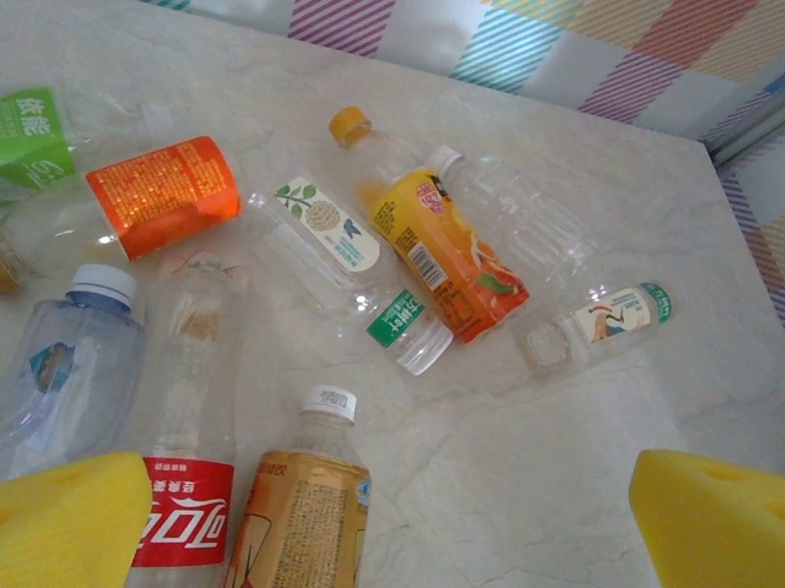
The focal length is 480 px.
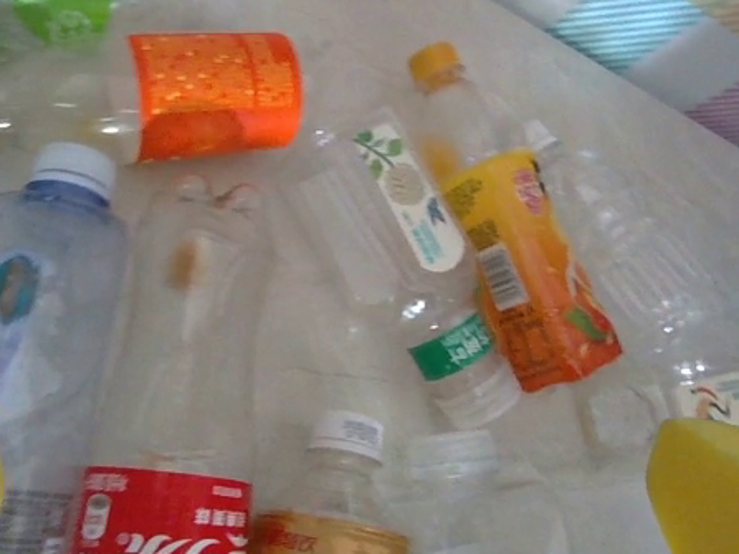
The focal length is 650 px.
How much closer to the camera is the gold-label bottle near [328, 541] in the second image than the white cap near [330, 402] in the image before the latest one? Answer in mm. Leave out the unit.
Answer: 46
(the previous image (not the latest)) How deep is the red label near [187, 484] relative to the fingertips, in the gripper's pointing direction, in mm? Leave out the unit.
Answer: 93
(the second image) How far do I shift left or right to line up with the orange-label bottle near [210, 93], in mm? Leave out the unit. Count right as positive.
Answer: -46
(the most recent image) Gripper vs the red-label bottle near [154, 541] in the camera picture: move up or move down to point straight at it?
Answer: down
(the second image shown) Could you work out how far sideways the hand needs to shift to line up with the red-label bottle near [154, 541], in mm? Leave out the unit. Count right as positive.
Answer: -52
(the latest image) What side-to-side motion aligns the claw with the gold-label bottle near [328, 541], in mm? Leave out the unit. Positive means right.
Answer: 3
